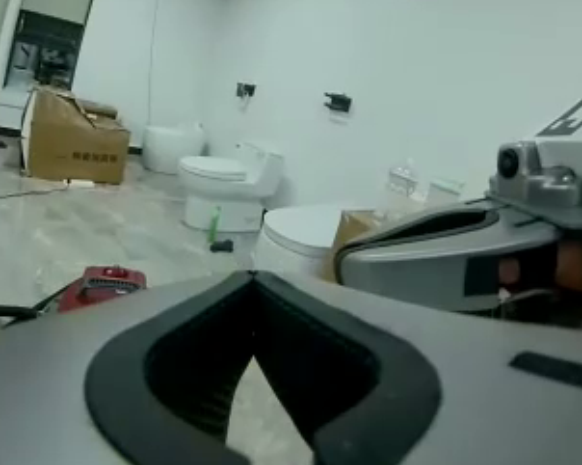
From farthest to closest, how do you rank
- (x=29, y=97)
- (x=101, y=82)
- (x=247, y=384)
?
(x=101, y=82)
(x=29, y=97)
(x=247, y=384)

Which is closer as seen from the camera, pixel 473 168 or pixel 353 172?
pixel 473 168

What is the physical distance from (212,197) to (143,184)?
90.9 centimetres

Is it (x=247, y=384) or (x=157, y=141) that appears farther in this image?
(x=157, y=141)

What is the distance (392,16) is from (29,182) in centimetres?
274.2

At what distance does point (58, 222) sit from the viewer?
1.370m

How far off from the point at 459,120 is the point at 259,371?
146.4 cm

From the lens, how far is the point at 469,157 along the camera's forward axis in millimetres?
1364

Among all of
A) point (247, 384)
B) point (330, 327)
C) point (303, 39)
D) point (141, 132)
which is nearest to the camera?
point (330, 327)

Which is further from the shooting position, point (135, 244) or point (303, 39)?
point (303, 39)

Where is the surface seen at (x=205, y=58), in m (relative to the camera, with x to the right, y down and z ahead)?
(-1.032, -2.071, 2.984)

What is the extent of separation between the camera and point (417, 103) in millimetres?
1491

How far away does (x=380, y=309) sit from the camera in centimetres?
8.8

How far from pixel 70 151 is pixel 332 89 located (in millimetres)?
2011

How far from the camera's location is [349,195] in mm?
1895

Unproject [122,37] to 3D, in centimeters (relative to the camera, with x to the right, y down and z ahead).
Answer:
(-184.5, -202.5, 233.4)

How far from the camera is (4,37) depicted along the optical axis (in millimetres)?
1627

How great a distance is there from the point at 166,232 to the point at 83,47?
93.01 inches

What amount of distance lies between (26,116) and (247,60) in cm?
205.0

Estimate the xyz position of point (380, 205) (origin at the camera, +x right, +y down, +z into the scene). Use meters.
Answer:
(0.261, -0.071, 0.855)

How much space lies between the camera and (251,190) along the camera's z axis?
6.547 feet

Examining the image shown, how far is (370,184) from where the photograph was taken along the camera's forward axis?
5.836 feet

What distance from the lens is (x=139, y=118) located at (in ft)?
9.433
